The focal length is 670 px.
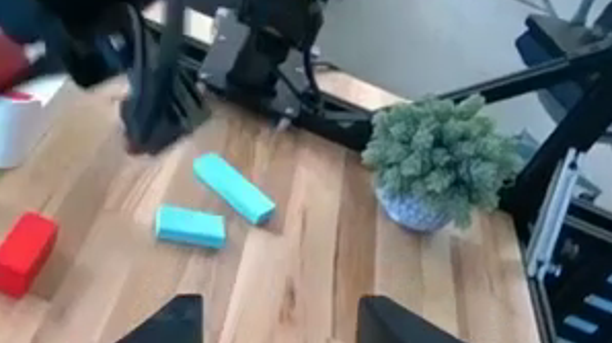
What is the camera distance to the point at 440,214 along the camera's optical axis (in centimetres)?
68.6

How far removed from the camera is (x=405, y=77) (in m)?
2.687

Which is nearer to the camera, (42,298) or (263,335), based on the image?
(42,298)

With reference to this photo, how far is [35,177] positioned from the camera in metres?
0.560

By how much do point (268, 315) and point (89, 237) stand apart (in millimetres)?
162

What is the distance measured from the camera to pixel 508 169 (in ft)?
2.209

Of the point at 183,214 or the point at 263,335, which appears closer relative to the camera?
the point at 263,335

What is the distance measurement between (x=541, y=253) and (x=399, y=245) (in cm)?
17.6

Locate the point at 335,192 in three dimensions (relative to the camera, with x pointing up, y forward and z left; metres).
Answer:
(-0.023, 0.727, -0.030)

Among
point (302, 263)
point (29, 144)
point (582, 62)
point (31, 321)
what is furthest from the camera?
point (582, 62)

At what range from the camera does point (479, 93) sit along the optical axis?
733mm

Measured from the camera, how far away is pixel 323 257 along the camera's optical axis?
63.4cm

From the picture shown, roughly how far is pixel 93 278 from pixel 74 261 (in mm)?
21

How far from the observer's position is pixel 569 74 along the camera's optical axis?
732 millimetres

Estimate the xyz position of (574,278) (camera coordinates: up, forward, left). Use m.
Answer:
(-0.136, 0.869, -0.333)

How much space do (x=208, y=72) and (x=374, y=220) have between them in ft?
0.831

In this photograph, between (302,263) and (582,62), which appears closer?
(302,263)

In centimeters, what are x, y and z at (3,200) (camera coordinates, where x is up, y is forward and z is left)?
(-2.3, 52.3, 25.0)

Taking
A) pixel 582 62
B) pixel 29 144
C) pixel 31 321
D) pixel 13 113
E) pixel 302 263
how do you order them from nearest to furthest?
pixel 31 321 → pixel 13 113 → pixel 29 144 → pixel 302 263 → pixel 582 62

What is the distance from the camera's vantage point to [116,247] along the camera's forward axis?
536 millimetres

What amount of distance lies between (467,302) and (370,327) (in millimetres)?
599

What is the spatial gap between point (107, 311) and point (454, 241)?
1.331 ft

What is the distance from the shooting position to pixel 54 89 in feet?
1.876
